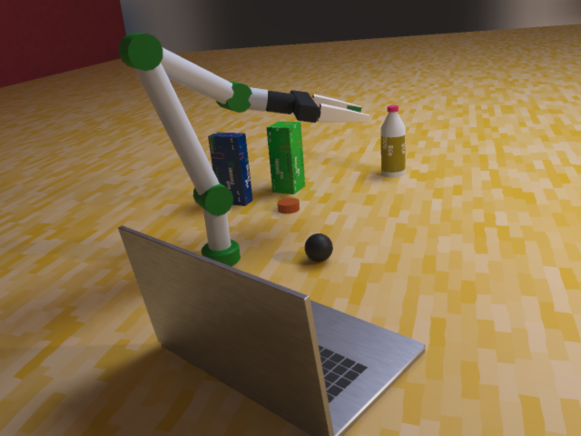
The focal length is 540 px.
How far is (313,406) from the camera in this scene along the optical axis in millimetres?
623

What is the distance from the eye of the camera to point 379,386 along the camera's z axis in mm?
717

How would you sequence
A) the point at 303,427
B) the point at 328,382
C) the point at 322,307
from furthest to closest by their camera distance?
1. the point at 322,307
2. the point at 328,382
3. the point at 303,427

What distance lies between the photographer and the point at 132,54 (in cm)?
87.3

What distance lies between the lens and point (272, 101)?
1131mm

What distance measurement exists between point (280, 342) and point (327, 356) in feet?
0.643

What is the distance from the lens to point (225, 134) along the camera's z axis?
4.469 ft

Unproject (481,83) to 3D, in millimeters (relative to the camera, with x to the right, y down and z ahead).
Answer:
(942, -666, 2708)

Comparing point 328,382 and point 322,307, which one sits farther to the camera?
point 322,307

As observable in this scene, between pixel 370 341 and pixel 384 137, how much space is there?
2.627ft

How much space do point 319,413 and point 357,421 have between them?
78 mm

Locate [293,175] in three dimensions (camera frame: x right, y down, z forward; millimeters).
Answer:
(8, -113, 1435)

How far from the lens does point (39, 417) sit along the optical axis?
2.361 ft

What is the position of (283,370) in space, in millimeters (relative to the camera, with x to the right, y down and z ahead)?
(-8, 178, 629)

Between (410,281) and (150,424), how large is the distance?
1.704ft

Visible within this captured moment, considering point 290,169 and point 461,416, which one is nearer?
point 461,416

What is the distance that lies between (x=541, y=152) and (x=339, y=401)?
1.220 metres

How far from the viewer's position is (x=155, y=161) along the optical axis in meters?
1.879

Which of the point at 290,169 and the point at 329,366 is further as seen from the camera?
the point at 290,169

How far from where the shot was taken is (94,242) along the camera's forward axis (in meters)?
1.255

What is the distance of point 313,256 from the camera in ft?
3.466

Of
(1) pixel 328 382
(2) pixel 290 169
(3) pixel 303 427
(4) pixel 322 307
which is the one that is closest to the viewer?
(3) pixel 303 427

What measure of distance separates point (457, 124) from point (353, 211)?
2.887 ft
